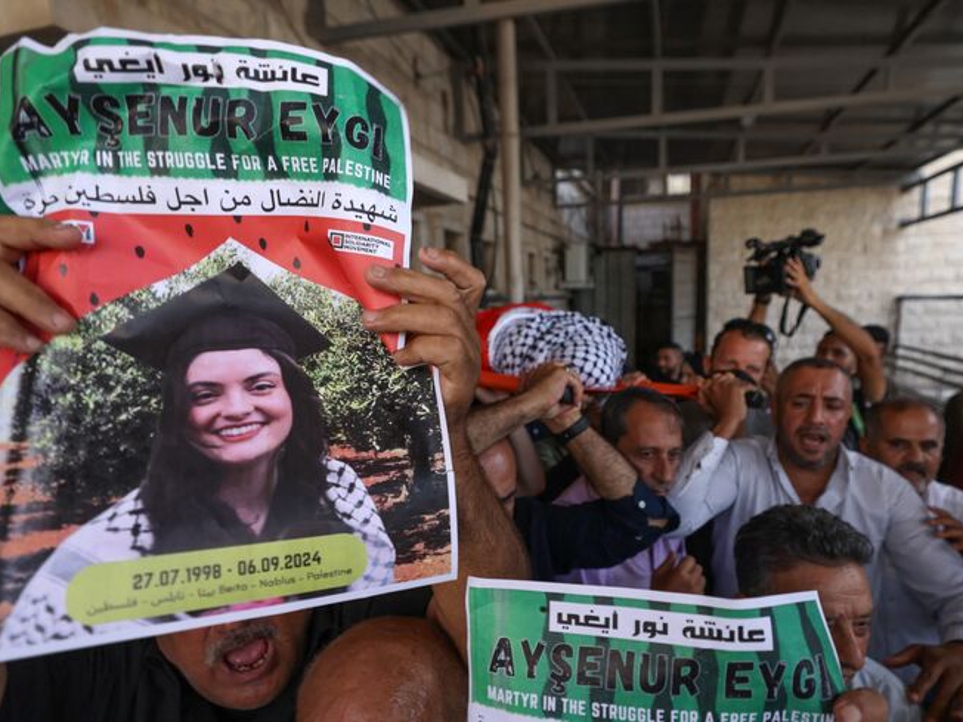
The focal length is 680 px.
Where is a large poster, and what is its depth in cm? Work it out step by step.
Location: (197, 353)
Opposite edges: (161, 632), (232, 43)
Apparent span = √((232 - 161)² + (632 - 43)²) = 593 px
Physical span ≈ 44.7 cm
Distance = focal length × physical span / apparent span = 680 × 44.7 / 593 = 51.3 cm
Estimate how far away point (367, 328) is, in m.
0.561
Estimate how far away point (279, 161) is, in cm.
53.4
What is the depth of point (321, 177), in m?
0.544
